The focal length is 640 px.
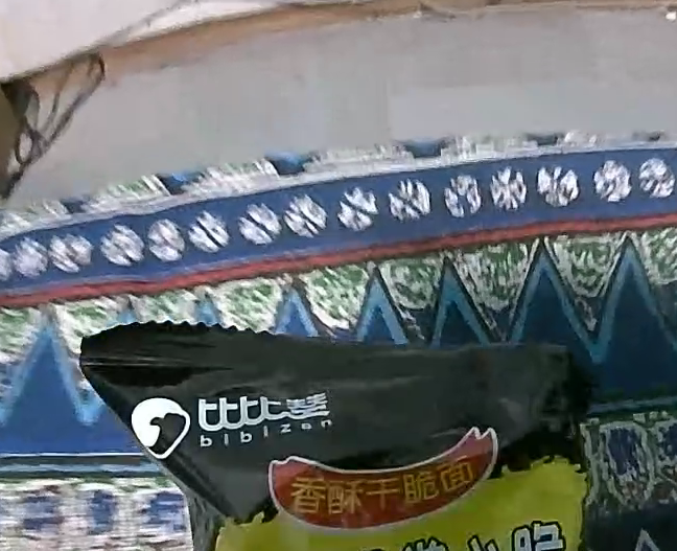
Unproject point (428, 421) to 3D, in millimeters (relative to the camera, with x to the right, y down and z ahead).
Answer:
(13, 22, 93)

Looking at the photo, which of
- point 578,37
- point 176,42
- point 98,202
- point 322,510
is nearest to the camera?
point 322,510

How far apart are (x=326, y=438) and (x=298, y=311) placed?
0.086 m

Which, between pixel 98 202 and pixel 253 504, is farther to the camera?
pixel 98 202

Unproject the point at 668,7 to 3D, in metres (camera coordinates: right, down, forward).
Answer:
(0.419, -0.372, 0.716)

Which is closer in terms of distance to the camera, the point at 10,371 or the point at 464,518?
the point at 464,518

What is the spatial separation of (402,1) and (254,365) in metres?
0.739

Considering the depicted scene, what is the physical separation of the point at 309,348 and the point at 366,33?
71.7cm

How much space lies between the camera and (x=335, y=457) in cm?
9.0

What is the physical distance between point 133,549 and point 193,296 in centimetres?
7.2

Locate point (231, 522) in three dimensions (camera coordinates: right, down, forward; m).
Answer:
(-0.016, 0.034, 0.085)

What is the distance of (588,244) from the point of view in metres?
0.172

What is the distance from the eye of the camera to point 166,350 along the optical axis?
0.329 ft

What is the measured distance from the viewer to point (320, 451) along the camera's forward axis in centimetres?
9.0

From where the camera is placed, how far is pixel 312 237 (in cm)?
17.9

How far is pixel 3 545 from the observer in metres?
0.148

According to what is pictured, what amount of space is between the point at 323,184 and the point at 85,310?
7.8 cm

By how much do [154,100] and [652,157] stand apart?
68.9cm

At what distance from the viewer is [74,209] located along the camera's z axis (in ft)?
0.623

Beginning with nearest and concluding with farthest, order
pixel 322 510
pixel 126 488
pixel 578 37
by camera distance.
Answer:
pixel 322 510, pixel 126 488, pixel 578 37

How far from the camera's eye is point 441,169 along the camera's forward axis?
0.180 m

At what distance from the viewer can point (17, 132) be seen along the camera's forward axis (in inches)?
30.54

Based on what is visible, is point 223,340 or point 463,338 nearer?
point 223,340
